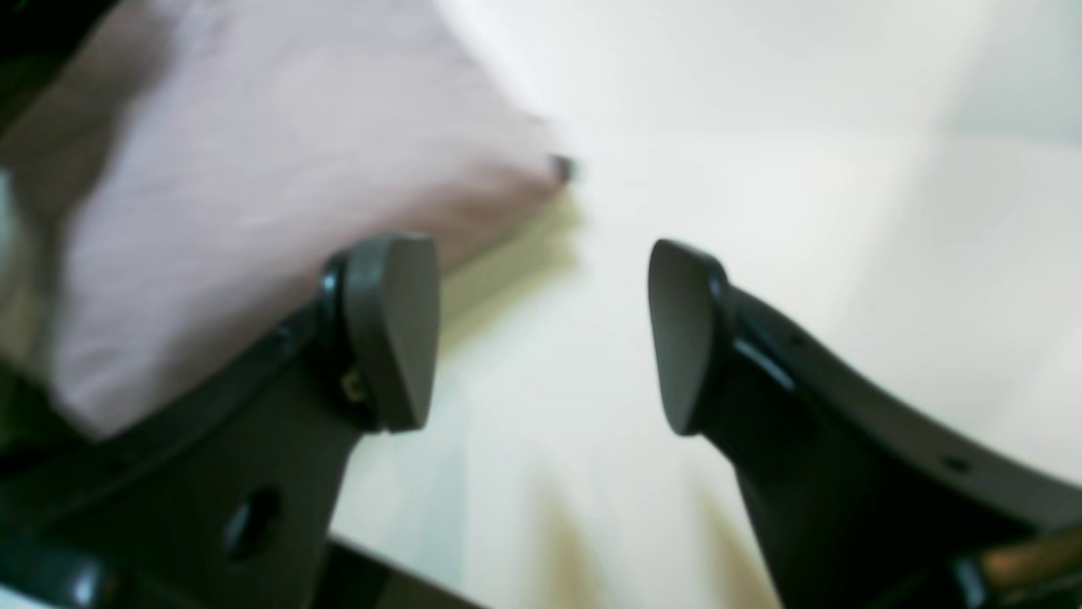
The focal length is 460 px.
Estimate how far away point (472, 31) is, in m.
0.215
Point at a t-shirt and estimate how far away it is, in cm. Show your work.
Location: (253, 211)
Endpoints: (54, 251), (459, 44)
Size in pixels = sqrt((459 - 54)^2 + (251 - 44)^2) = 455 px
Real size ≈ 20.3 cm
Distance from the camera = focal length * real size / size in pixels = 460 * 20.3 / 455 = 20.5 cm
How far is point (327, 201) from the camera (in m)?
0.202
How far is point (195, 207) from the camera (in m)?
0.201
